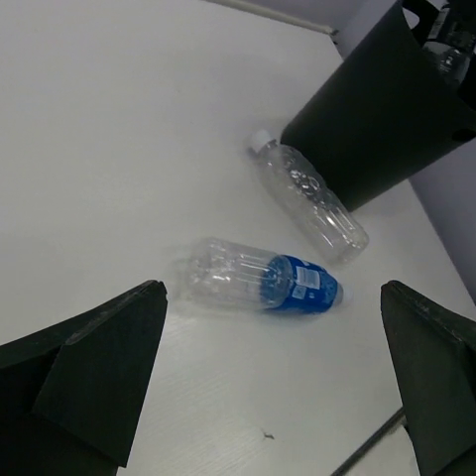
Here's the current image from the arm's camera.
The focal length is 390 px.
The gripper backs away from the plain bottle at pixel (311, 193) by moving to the left.
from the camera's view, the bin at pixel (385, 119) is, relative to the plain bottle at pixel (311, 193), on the right.
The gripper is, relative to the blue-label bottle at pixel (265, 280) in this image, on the right.
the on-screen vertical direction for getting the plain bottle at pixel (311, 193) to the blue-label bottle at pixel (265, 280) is down
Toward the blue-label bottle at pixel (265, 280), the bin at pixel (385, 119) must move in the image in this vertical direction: down.
